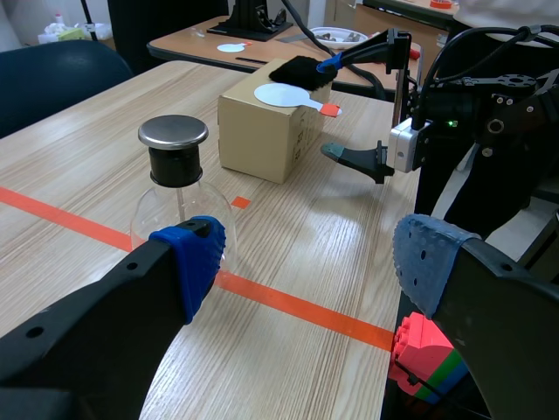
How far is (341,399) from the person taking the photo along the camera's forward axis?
263 millimetres

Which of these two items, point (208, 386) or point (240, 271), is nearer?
point (208, 386)

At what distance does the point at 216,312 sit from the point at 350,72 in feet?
2.269

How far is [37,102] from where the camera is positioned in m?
0.586

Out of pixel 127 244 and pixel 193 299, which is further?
pixel 127 244

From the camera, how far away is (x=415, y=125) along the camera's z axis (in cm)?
32.2

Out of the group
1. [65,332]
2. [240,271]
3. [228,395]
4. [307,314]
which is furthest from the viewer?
[240,271]

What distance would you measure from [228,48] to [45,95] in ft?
1.512

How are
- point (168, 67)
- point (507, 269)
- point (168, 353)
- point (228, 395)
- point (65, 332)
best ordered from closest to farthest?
point (65, 332) < point (507, 269) < point (228, 395) < point (168, 353) < point (168, 67)

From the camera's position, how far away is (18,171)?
454mm

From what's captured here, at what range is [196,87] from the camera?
27.72 inches

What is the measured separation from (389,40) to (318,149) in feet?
0.734

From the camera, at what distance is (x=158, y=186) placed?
26.5 cm

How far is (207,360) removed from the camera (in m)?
0.279

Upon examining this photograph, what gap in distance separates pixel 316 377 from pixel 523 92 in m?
0.328

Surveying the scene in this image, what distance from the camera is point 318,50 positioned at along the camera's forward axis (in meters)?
0.926

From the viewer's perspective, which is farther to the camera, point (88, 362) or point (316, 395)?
point (316, 395)

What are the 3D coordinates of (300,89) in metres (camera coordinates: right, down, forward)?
(0.024, -0.167, 0.449)

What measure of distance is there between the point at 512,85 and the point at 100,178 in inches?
19.28

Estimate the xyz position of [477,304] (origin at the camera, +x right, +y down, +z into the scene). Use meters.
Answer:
(0.051, 0.023, 0.089)

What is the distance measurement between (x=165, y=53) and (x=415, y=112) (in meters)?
0.755

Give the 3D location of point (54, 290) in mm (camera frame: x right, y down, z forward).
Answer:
(-214, 69, 319)

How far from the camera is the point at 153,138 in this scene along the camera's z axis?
23.6cm
